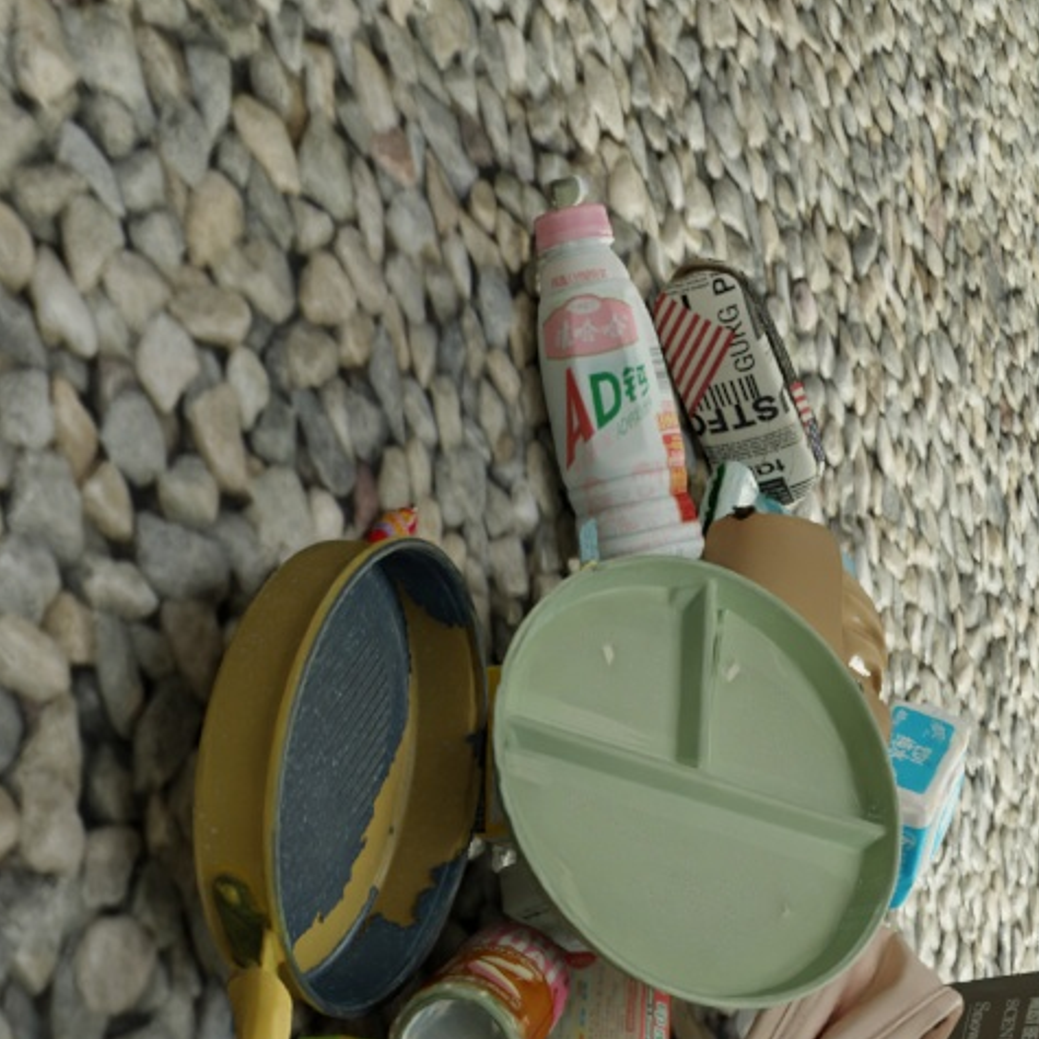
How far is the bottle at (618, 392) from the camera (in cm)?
107.5
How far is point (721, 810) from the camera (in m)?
0.948
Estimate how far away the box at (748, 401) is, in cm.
122.6
